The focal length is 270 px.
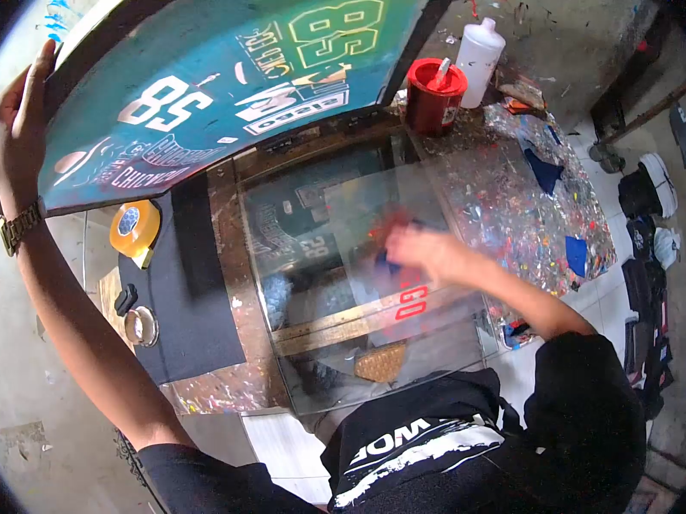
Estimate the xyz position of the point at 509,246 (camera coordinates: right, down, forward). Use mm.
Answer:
(319, -22, 437)

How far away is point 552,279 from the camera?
16.10 inches

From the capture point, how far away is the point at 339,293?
465 mm

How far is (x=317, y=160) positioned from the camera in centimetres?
59.7

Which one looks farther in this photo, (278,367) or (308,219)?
(308,219)

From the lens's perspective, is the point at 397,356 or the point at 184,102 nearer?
the point at 184,102

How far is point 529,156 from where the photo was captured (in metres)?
0.46

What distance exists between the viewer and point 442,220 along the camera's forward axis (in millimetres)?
468

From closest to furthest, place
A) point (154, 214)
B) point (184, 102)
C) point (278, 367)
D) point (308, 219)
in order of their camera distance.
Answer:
point (184, 102), point (278, 367), point (154, 214), point (308, 219)

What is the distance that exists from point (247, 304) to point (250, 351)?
9.3cm

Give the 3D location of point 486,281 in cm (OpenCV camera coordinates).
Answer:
(22.7, 3.8, 37.4)

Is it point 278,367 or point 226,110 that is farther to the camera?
point 278,367

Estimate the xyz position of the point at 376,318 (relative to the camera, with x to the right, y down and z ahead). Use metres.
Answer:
(0.058, 0.108, 0.456)

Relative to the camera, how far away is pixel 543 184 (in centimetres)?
44.6

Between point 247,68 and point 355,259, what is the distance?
349mm

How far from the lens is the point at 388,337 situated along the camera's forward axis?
0.44 meters

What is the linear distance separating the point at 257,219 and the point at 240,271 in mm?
247

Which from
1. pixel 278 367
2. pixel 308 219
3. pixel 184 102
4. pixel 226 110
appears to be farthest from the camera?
pixel 308 219

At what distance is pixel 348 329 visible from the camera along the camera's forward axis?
460mm

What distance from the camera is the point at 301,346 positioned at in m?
0.47

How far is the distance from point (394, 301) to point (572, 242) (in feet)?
1.39

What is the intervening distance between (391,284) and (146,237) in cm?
57.1

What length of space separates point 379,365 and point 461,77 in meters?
0.66
